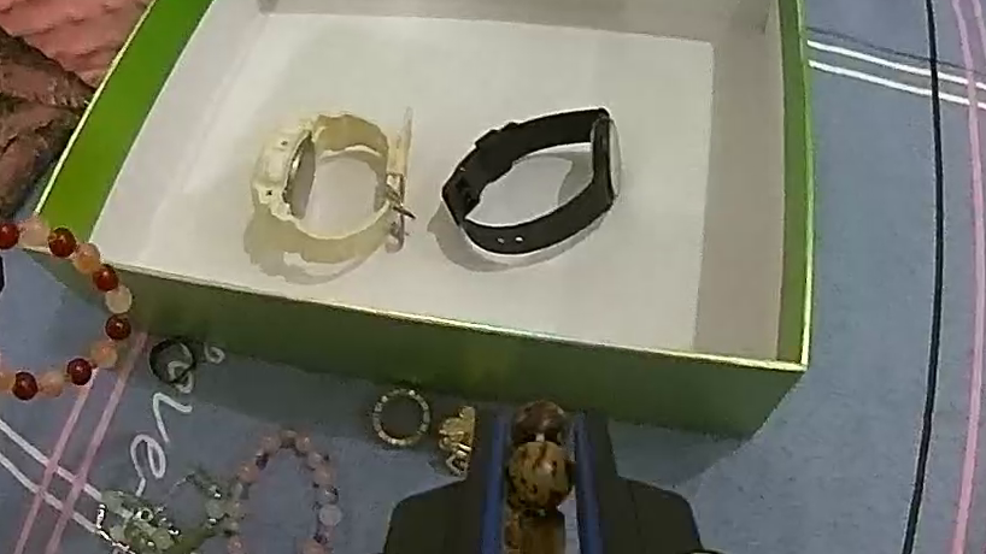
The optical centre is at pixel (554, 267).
Please provide the camera-relative position of the black watch as an (x, y, z) triple in centimetres, using the convention x right, y up, z backward.
=> -1.3, 4.2, -30.2
